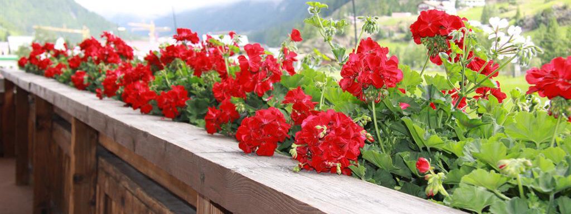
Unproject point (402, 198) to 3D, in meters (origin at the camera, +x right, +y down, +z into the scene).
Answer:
(0.16, 0.12, 0.71)

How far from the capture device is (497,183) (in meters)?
0.61

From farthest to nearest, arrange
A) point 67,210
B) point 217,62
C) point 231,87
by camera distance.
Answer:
point 67,210 → point 217,62 → point 231,87

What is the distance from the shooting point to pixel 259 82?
1.18 m

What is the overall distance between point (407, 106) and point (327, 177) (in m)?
0.18

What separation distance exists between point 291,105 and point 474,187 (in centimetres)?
51

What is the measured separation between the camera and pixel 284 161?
98 cm

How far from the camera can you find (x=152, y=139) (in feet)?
3.99

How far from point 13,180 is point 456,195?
14.0 ft

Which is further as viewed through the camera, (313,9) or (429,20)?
(313,9)

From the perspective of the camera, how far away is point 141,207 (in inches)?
60.6

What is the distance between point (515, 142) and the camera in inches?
29.2

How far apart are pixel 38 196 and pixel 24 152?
103 centimetres

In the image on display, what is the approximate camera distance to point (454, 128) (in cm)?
85

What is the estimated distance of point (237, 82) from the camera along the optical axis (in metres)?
1.24

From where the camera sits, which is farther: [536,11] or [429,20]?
[536,11]

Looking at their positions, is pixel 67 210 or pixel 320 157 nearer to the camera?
pixel 320 157

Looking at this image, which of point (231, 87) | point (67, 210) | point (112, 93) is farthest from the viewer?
point (67, 210)

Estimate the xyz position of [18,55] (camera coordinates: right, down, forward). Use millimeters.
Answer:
(-3509, -678, 7023)

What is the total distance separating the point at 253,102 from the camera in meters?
1.29

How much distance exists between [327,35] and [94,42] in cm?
241

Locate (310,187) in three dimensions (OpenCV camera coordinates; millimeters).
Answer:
(35, 114, 755)

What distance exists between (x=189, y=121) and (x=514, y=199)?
1183mm
